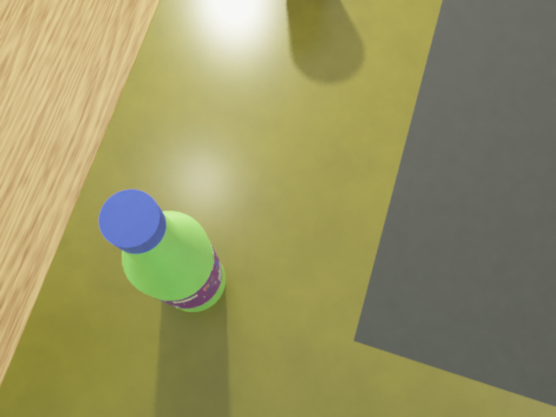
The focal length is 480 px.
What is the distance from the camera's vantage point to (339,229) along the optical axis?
47.8cm

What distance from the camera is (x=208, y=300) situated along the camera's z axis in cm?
41.0

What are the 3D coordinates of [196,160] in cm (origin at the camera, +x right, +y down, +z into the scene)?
(-8.4, -5.0, 49.4)

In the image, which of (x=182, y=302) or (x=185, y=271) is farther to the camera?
(x=182, y=302)

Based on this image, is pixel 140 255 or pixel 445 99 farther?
pixel 445 99

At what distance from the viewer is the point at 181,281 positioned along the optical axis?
0.308 meters

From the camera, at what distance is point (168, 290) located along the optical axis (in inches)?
12.26

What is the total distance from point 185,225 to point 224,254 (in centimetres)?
16.3

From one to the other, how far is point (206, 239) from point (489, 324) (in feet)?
0.968

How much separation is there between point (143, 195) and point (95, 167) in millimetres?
277

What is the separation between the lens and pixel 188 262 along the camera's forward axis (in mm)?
302

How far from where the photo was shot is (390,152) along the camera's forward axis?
0.502m

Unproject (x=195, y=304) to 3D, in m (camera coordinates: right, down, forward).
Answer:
(-0.068, 0.079, 0.393)

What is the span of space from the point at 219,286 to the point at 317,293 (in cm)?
9.9

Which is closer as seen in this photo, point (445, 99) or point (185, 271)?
point (185, 271)

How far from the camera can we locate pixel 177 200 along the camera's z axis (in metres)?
0.481

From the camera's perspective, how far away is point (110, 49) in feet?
4.044

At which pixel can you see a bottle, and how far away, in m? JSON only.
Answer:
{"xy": [162, 251], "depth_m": 0.266}
